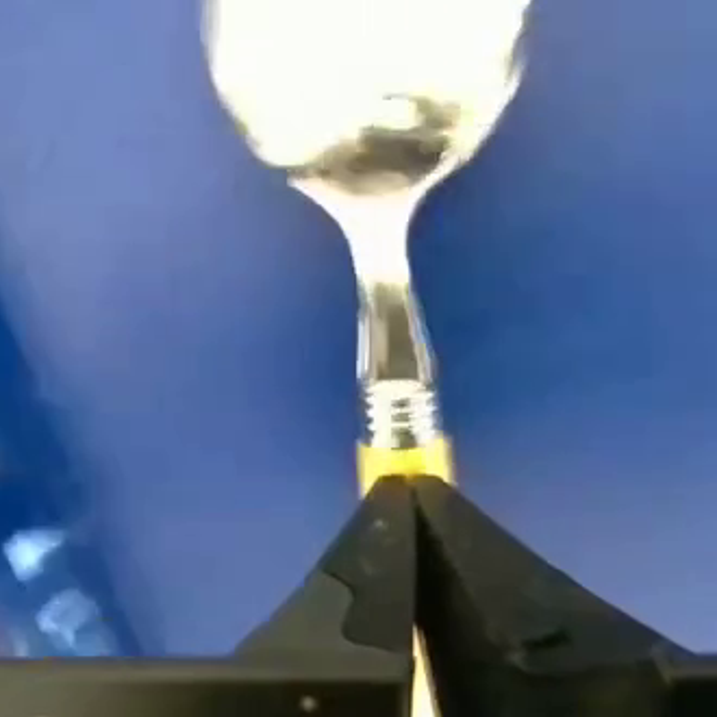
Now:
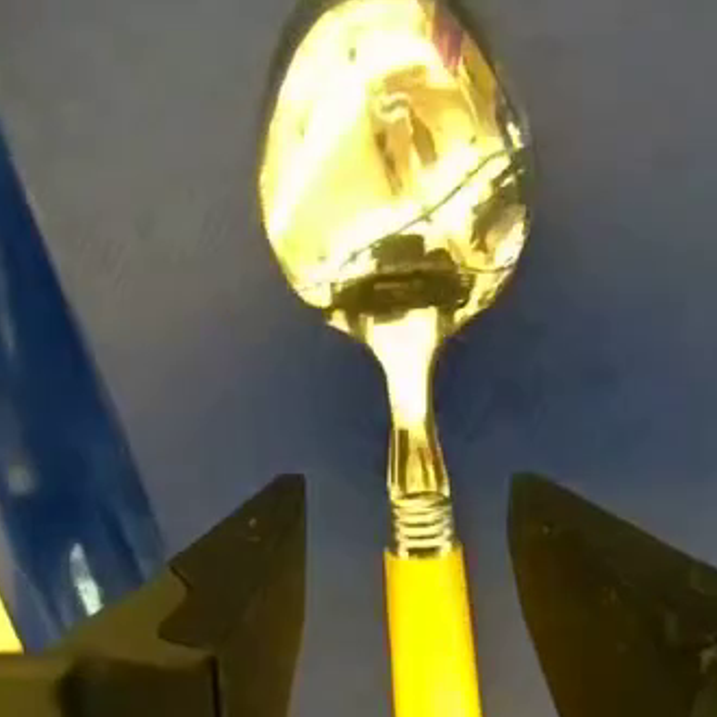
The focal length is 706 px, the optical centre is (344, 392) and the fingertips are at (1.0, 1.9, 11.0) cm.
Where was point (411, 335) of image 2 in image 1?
[381, 206]
